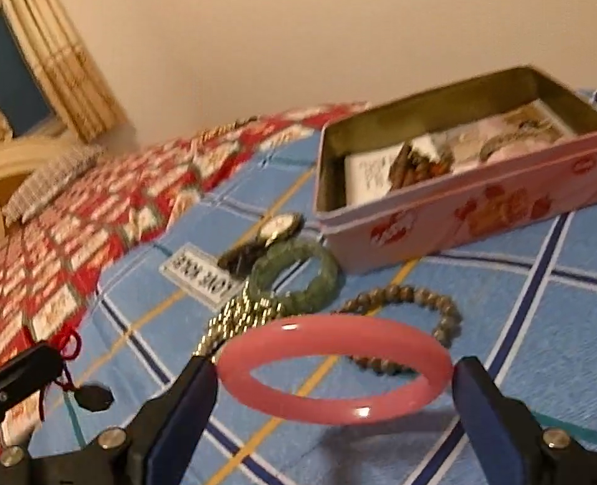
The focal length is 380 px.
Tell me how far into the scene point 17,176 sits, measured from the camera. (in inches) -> 66.7 in
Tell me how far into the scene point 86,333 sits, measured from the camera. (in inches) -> 12.3 in
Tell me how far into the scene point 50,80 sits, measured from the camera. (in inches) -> 69.4 in
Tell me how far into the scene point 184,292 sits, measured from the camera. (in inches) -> 12.1 in
